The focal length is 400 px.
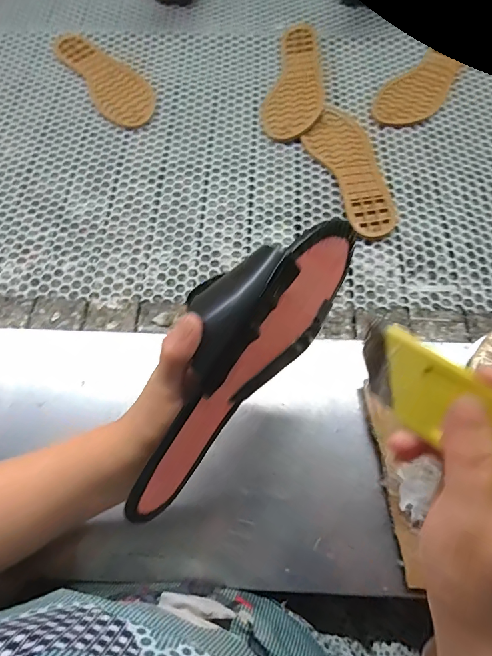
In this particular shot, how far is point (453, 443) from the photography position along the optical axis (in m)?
0.19

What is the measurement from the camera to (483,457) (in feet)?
0.60

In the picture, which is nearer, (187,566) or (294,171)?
(187,566)

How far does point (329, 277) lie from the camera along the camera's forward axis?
285 millimetres

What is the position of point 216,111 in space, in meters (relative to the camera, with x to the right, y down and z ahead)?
(-0.047, -0.345, 0.635)

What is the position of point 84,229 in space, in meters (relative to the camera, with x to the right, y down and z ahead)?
(-0.219, -0.133, 0.540)

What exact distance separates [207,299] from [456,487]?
6.79 inches

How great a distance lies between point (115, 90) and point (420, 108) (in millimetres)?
486

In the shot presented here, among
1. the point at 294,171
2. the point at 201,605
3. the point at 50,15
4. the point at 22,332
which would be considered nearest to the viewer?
the point at 201,605

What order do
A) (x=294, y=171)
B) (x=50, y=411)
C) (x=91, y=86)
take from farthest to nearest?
1. (x=91, y=86)
2. (x=294, y=171)
3. (x=50, y=411)

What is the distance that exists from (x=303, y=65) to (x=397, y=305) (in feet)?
1.47

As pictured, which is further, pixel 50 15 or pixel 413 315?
pixel 50 15

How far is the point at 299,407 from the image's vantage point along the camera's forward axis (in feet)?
1.36

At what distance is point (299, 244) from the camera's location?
240mm

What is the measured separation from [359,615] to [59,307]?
1.583 ft

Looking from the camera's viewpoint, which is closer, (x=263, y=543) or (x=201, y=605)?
(x=201, y=605)

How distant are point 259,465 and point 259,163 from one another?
0.42m

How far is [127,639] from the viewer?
20.3 cm

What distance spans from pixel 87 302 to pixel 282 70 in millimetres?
498

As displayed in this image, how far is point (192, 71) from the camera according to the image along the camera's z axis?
672 mm

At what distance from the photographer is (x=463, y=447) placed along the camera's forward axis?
0.19 meters

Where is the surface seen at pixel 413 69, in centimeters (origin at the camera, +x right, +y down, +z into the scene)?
(27.5, -42.6, 65.5)

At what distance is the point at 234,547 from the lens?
14.63 inches
